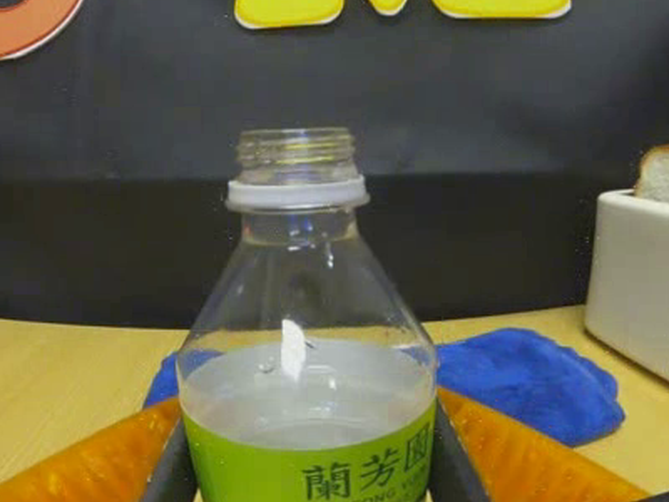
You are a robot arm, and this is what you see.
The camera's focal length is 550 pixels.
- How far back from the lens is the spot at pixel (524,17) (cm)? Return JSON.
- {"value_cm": 41.3}
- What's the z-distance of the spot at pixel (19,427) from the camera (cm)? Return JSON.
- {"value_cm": 29.7}
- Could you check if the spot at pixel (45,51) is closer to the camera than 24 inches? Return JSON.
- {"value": true}
